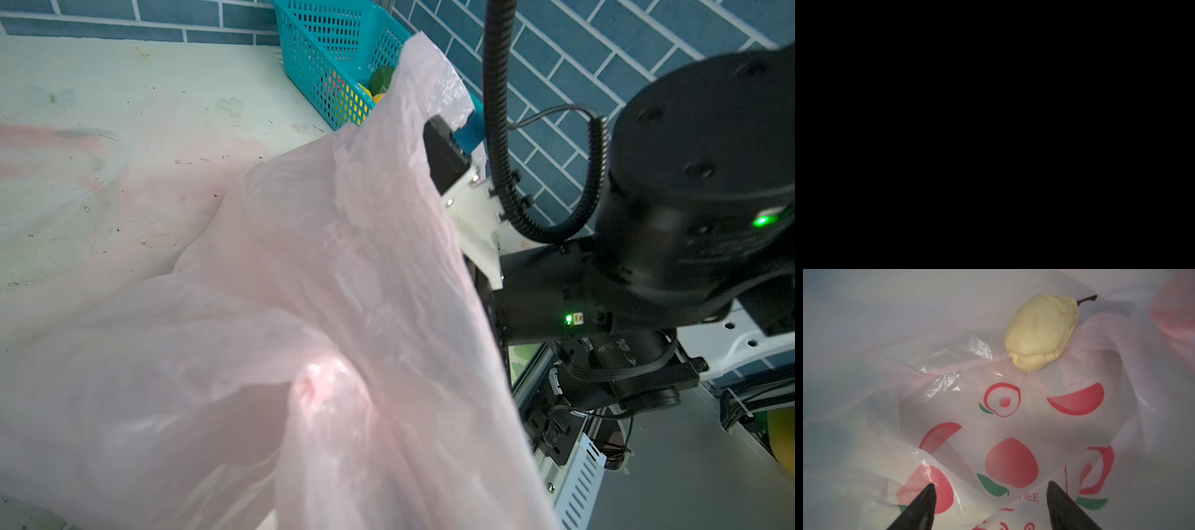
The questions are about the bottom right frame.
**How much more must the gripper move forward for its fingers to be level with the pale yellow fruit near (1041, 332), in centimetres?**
10.5 centimetres

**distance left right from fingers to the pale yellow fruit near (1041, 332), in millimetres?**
Right 56 millimetres

